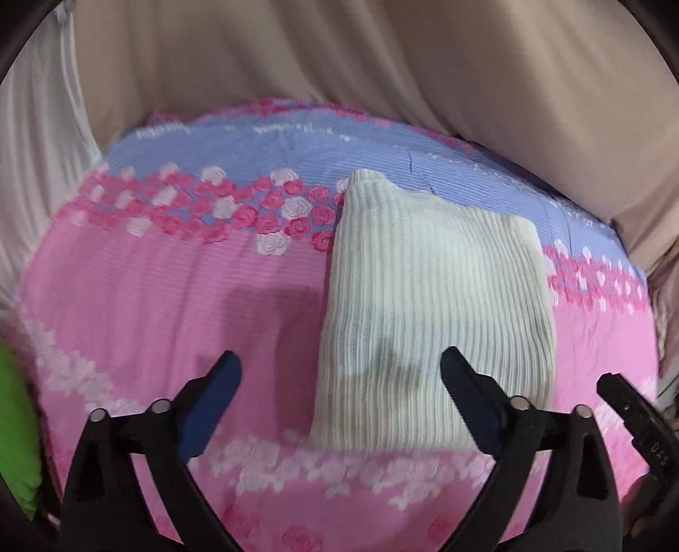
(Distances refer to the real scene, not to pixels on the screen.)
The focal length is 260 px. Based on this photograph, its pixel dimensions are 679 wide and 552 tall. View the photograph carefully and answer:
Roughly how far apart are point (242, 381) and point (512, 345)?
0.756 ft

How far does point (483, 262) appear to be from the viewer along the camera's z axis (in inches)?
8.34

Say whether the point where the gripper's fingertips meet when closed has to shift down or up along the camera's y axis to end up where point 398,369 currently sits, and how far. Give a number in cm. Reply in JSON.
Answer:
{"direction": "down", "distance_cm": 2.9}

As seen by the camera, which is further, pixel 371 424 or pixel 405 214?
pixel 405 214

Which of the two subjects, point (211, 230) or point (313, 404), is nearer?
point (313, 404)

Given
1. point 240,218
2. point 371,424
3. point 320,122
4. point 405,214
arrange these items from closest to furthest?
1. point 371,424
2. point 405,214
3. point 240,218
4. point 320,122

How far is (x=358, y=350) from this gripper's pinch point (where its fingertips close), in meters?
0.05

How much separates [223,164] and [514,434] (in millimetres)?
401

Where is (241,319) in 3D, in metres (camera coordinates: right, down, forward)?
(-0.087, 0.037, 0.224)

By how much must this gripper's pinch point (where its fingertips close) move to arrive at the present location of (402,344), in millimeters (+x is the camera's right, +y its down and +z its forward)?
(46, 11, 49)

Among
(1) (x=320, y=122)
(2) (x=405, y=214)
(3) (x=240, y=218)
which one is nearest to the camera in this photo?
(2) (x=405, y=214)

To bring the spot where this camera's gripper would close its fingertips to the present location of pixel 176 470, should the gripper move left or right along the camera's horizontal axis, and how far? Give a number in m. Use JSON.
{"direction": "left", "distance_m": 0.040}

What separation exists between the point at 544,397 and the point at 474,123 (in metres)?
0.40

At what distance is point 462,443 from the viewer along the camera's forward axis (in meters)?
0.16

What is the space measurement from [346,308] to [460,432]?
0.451 feet

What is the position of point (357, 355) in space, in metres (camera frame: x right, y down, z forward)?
(0.013, 0.053, 0.177)

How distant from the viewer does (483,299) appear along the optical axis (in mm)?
196

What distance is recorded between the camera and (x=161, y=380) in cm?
18.5

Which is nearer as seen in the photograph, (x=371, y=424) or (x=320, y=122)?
(x=371, y=424)

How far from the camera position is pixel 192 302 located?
22.4 cm

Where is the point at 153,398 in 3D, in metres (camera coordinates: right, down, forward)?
(-0.167, 0.108, 0.176)

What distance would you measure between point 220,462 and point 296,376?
0.10 m

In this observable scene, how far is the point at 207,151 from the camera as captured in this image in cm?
33.6

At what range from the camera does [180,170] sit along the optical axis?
1.023 feet

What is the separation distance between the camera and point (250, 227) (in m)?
0.27

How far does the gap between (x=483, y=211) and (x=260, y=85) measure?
39.0 centimetres

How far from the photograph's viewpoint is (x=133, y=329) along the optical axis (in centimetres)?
20.1
